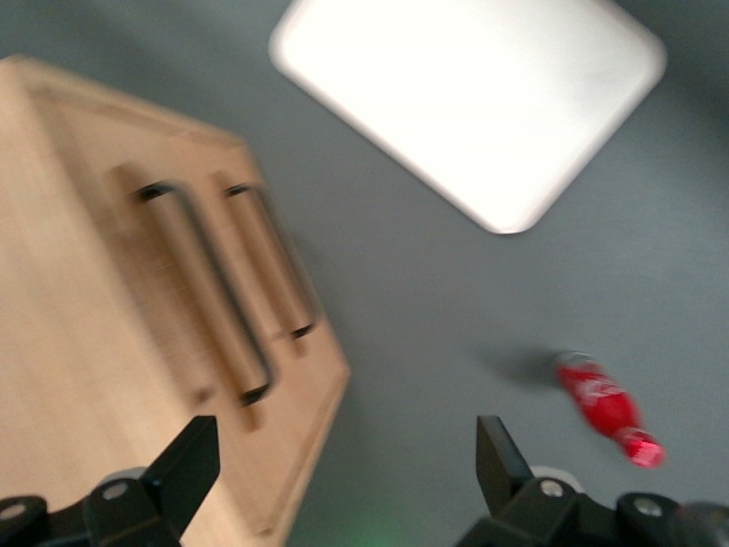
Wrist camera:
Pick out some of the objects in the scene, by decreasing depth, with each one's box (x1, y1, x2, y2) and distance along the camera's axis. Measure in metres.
- white rectangular tray: [270, 0, 665, 234], 0.524 m
- red coca-cola bottle: [555, 352, 665, 467], 0.465 m
- wooden cabinet: [0, 58, 349, 546], 0.283 m

